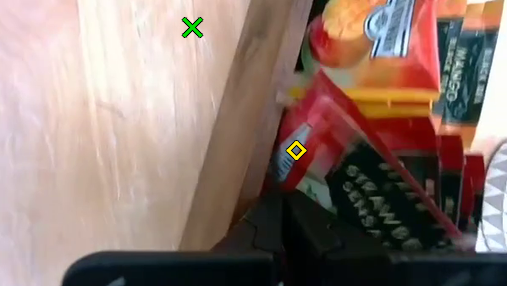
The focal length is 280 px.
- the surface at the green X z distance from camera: 128 mm
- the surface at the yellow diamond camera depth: 99 mm
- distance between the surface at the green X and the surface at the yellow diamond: 77 mm
